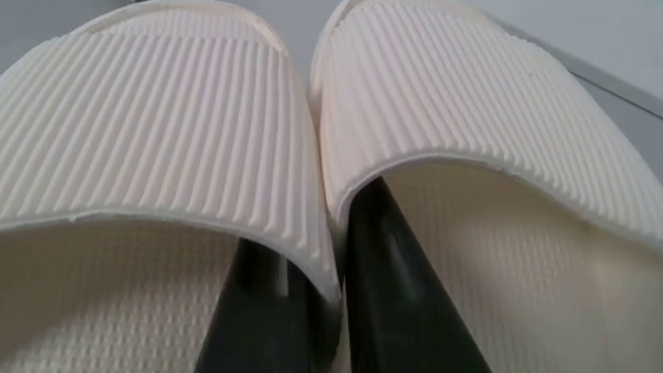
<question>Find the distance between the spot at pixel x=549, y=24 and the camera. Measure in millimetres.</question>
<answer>312 mm, roughly.</answer>
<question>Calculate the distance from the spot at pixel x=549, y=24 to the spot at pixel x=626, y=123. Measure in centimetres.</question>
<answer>Just about 8.3 cm.</answer>
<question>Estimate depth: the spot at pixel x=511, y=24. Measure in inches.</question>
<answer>Estimated at 12.2 in.</answer>
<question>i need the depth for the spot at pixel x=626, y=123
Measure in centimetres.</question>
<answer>Looks like 31.6 cm.</answer>
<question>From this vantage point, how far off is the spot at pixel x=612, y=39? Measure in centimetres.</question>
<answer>I'd say 31.1 cm.</answer>
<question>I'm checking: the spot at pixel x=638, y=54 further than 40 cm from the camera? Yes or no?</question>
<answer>no</answer>
